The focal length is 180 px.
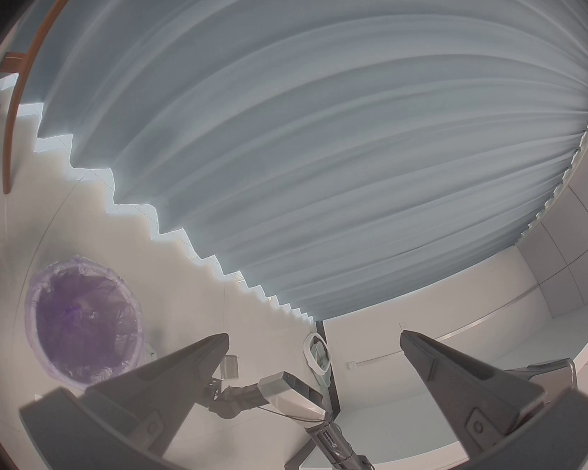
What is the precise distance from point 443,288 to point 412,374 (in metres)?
0.987

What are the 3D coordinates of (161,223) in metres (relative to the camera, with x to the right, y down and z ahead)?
(-0.519, -0.051, 0.641)

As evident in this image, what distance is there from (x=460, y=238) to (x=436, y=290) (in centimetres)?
99.7

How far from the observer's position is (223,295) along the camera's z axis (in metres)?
0.906

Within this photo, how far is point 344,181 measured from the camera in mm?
602

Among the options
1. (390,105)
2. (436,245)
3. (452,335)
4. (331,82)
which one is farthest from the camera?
(452,335)

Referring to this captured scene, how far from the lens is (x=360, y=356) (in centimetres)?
166.8

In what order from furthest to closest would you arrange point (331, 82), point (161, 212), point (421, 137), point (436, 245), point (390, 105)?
point (436, 245) → point (161, 212) → point (421, 137) → point (390, 105) → point (331, 82)

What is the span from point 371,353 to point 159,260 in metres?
2.054

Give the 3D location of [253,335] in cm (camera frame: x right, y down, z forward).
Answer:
(-24.9, 58.4, 98.4)

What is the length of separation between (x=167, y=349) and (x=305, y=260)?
747mm

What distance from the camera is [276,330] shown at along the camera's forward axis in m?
1.240

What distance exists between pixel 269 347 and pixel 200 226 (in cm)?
86.0

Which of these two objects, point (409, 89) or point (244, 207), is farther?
point (244, 207)

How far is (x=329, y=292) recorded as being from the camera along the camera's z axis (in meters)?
1.283

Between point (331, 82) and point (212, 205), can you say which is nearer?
point (331, 82)

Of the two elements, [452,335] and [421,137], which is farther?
[452,335]

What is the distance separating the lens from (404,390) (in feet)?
4.213

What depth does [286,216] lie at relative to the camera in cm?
68.2

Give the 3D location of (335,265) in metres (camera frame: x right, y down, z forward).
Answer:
(0.240, 0.177, 1.034)

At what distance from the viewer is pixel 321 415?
276 millimetres

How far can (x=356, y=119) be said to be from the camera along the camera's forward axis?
446 millimetres

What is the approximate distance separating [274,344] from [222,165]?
3.721 ft
